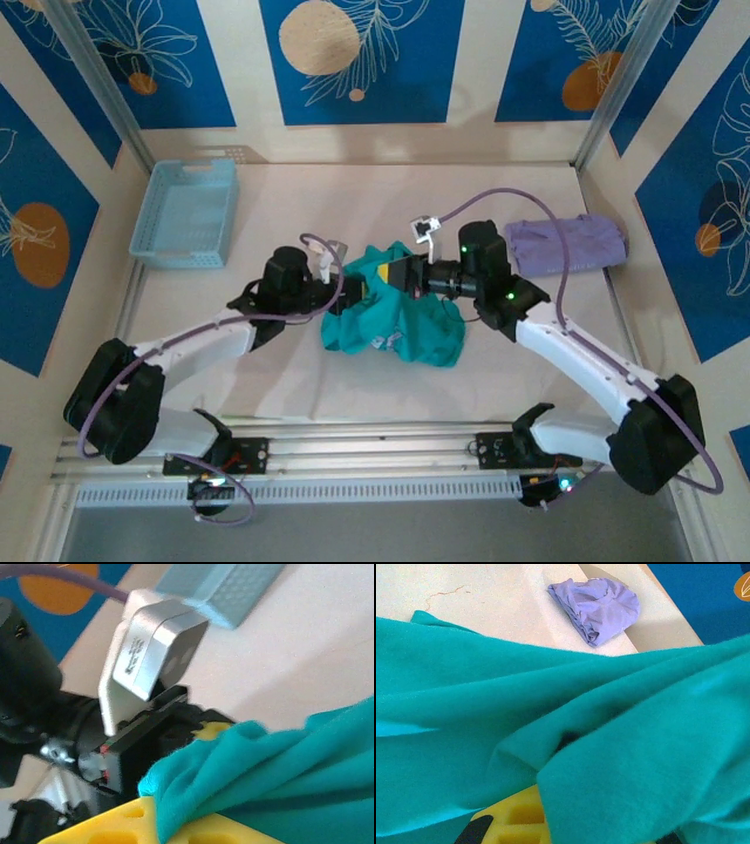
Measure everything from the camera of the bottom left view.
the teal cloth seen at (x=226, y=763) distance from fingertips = 2.6 cm
